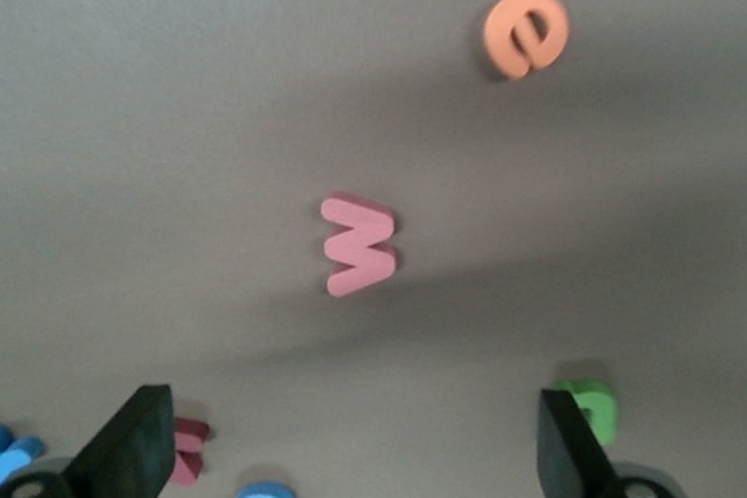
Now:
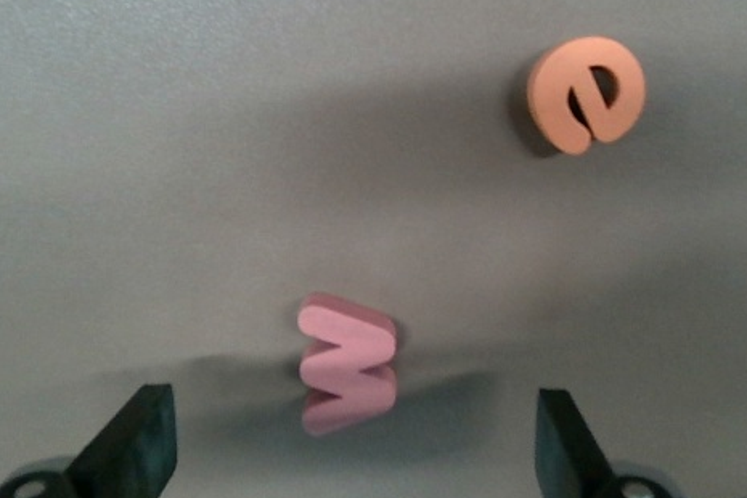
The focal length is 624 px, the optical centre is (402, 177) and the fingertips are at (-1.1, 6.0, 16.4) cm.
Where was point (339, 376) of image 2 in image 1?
[353, 251]
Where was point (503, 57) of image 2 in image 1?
[464, 8]
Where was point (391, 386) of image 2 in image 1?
[392, 258]
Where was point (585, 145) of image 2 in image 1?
[525, 71]
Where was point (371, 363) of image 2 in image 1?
[377, 240]
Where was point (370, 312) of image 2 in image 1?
[374, 204]
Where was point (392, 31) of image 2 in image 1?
out of view
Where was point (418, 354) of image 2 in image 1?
[413, 236]
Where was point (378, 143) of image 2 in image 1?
[374, 77]
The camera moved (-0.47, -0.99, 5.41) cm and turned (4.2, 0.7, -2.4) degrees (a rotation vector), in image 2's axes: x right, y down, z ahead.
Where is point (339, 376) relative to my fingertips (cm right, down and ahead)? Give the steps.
Match in image 1: (353, 251)
Lens distortion: small
Corrected for the turn = (353, 251) rotated by (-4.2, -0.7, 2.4) degrees = (341, 296)
Disparity in y = 296 − 376 = -80 px
Pixels from centre = 296 − 177 = 119 px
Depth = (focal length × move down − pixels from centre × move ahead) / disparity = (624 × (-0.99) − 119 × 5.41) / (-80) = (-617.76 − 643.79) / (-80) = -1261.55 / (-80) = 15.8 cm
Right of the camera = (x − centre x) × depth / focal length = (339 − 402) × 15.8 / 624 = -1.6 cm
Down from the camera = (y − centre y) × depth / focal length = (376 − 177) × 15.8 / 624 = 5.0 cm
Offset = (right, down, depth) − fingertips = (-1.6, 5.0, 15.8) − (-1.1, 6.0, 16.4) = (-0.5, -1.0, -0.6) cm
Between the fingers? yes
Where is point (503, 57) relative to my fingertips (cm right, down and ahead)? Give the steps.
Match in image 1: (464, 8)
Lens distortion: small
Corrected for the turn = (464, 8) rotated by (-4.2, -0.7, 2.4) degrees = (461, 59)
Disparity in x = 461 − 503 = -42 px
Pixels from centre = 461 − 402 = 59 px
Depth = (focal length × move right − pixels from centre × move ahead) / disparity = (624 × (-0.47) − 59 × 5.41) / (-42) = (-293.28 − 319.19) / (-42) = -612.47 / (-42) = 14.6 cm
Right of the camera = (x − centre x) × depth / focal length = (503 − 402) × 14.6 / 624 = 2.4 cm
Down from the camera = (y − centre y) × depth / focal length = (57 − 177) × 14.6 / 624 = -2.8 cm
Offset = (right, down, depth) − fingertips = (2.4, -2.8, 14.6) − (-1.1, 6.0, 16.4) = (3.5, -8.8, -1.8) cm
Between the fingers? no
